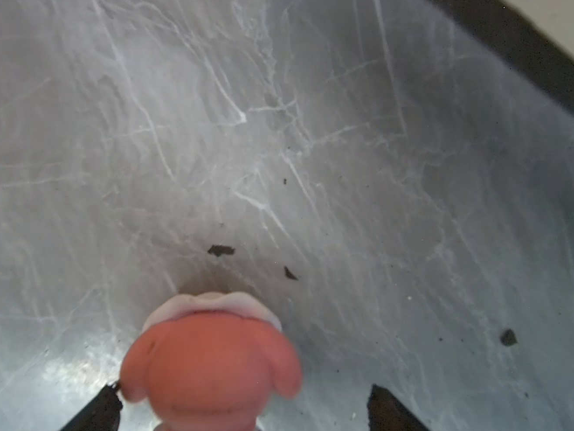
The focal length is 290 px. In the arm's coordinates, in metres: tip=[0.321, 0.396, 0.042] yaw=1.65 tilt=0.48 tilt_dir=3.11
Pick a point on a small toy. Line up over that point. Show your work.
Small toy: at (211, 380)
Spot straight below the gripper: (240, 403)
Gap right in the image ≈ -0.009 m
Gap up in the image ≈ 0.011 m
Image right, in the arm's axes = (cos(yaw), sin(yaw)) = (cos(1.65), sin(1.65)) = (-0.079, 0.997)
Image up, in the arm's axes = (-sin(yaw), cos(yaw)) = (-0.997, -0.079)
Move = gap right × image right + gap up × image up = -0.009 × (-0.079, 0.997) + 0.011 × (-0.997, -0.079) = (-0.010, -0.010) m
Target = tip + move = (0.321, 0.396) + (-0.010, -0.010) = (0.311, 0.386) m
Length of the move = √((-0.010)² + (-0.010)²) = 0.014 m
Lined up to begin with (within 0.02 m)? 0.014 < 0.02, so yes
